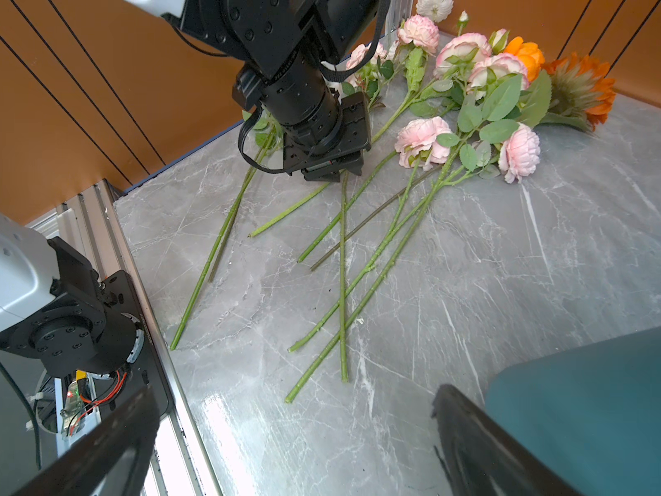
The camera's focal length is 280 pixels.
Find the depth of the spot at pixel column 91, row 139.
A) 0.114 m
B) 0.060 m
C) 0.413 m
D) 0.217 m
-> C) 0.413 m
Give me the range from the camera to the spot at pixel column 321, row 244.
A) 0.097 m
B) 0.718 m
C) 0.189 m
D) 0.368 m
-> D) 0.368 m
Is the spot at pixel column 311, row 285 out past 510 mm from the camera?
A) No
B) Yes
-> A) No
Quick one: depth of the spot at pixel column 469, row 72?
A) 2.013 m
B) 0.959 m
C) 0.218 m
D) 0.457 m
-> D) 0.457 m
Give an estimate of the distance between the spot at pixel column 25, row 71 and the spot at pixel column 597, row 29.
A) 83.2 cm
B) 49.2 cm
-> A) 83.2 cm
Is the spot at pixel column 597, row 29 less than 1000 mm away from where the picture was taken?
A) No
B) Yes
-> B) Yes
